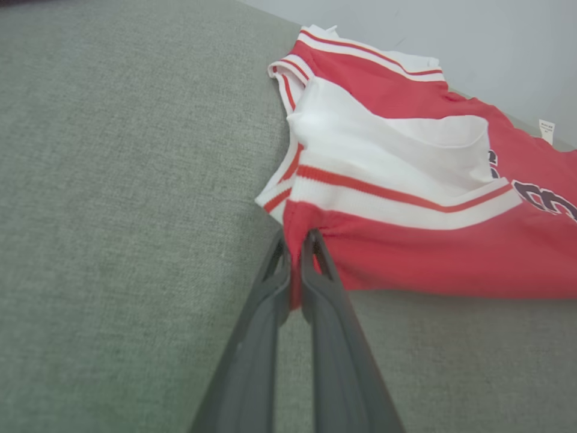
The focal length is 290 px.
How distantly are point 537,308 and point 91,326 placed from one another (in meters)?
0.24

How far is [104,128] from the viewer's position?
145mm

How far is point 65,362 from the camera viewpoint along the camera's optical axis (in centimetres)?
9.2

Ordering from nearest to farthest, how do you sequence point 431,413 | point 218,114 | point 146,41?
point 431,413, point 218,114, point 146,41

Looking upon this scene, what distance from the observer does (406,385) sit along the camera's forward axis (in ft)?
0.41

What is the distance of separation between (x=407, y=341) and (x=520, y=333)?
0.08 m

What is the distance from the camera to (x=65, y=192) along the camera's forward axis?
4.78 inches

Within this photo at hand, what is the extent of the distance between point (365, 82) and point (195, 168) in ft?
0.58

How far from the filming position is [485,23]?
521 millimetres

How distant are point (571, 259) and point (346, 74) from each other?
222mm

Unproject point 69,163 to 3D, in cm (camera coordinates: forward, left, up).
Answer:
(12.9, 9.7, 2.3)

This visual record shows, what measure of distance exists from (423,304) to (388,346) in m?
0.03

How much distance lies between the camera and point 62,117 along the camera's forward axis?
14.0cm

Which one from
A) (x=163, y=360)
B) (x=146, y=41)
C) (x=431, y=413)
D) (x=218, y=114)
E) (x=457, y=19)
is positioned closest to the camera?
(x=163, y=360)

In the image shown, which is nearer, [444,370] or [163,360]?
[163,360]

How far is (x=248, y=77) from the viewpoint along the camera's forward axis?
209 mm

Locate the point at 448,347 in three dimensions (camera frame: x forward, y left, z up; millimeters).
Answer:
(140, -80, -66)

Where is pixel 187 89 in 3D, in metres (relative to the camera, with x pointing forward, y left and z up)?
(0.180, 0.062, 0.077)

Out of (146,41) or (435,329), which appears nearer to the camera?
(435,329)

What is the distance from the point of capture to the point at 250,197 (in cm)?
14.9

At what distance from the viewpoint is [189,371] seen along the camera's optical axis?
0.10m

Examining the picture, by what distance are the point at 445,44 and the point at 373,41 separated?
5.50 inches

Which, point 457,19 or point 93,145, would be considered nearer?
point 93,145
